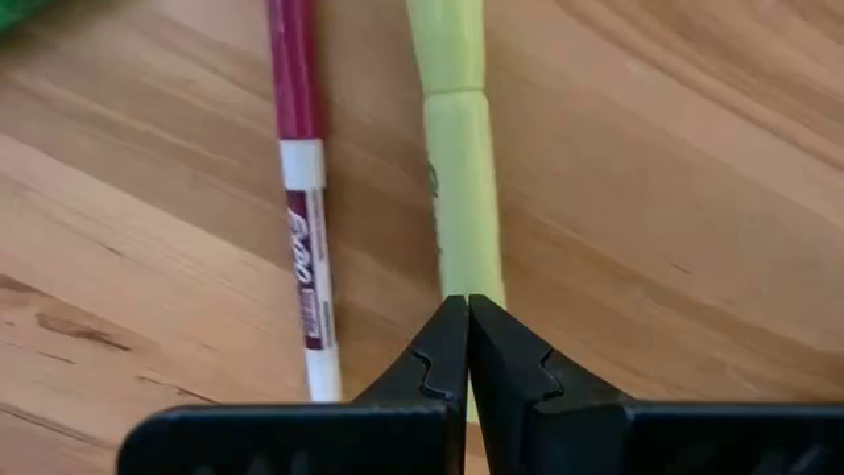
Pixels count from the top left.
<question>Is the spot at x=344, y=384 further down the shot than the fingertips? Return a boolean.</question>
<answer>True.</answer>
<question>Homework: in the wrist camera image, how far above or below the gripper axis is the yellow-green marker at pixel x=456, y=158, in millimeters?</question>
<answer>You need 35 millimeters up.</answer>
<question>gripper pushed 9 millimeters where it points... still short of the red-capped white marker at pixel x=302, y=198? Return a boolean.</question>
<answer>true</answer>
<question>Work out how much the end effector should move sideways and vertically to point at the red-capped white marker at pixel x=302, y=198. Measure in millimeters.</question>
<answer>It needs 46 millimeters to the left and 24 millimeters up.</answer>
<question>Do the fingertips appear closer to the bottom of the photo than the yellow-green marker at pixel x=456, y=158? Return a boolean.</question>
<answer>True.</answer>
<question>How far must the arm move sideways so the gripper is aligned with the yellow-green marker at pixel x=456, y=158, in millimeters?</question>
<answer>From here, 4 millimeters to the left.</answer>
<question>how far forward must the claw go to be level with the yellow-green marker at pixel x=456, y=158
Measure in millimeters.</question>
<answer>About 17 millimeters.</answer>
